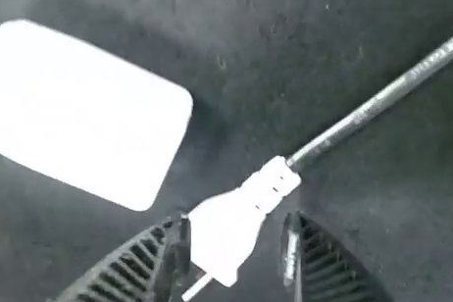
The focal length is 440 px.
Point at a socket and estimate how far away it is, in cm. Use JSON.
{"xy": [75, 111], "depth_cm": 10.4}
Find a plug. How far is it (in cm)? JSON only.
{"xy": [226, 226], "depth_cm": 12.6}
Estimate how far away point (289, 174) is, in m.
0.127
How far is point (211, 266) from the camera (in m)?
0.123
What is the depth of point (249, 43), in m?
0.113
